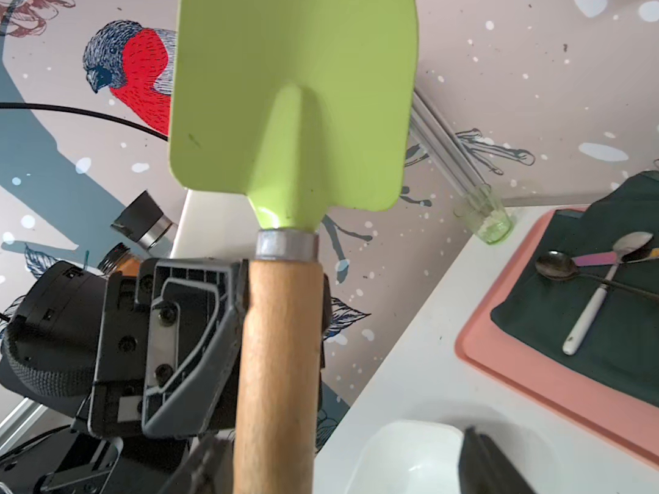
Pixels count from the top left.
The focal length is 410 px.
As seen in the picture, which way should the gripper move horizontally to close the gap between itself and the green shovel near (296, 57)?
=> left
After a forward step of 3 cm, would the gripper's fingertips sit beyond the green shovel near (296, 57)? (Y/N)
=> N
